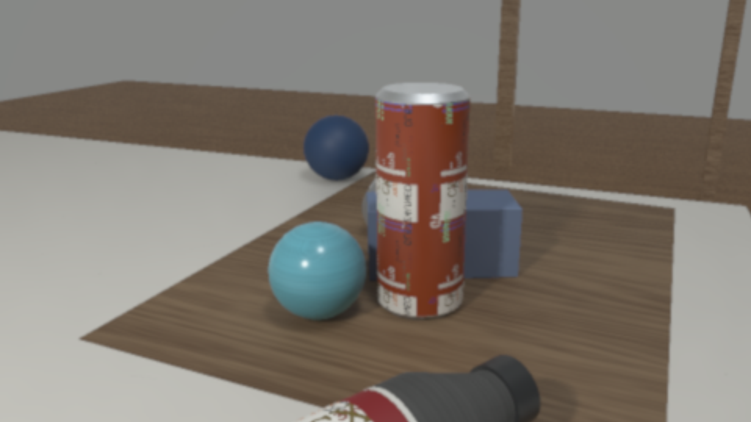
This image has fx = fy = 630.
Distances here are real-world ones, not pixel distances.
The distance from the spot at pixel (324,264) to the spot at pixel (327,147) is 278 millimetres.
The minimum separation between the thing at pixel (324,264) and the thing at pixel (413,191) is 8 millimetres.
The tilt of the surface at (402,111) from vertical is 0°.
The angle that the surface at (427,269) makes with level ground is 90°.
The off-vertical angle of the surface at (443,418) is 53°.
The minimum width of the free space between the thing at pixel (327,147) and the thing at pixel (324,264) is 224 millimetres.
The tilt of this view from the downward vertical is 71°.
